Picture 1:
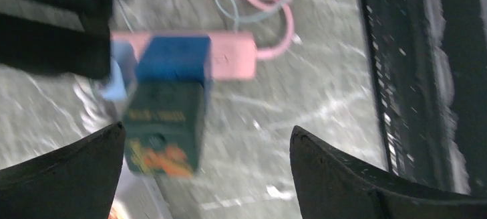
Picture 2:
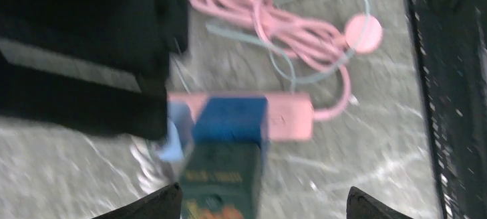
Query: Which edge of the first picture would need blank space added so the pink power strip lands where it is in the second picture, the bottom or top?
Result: top
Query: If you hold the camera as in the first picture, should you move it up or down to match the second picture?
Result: up
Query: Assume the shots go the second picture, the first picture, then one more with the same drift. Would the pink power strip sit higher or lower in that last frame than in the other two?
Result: higher
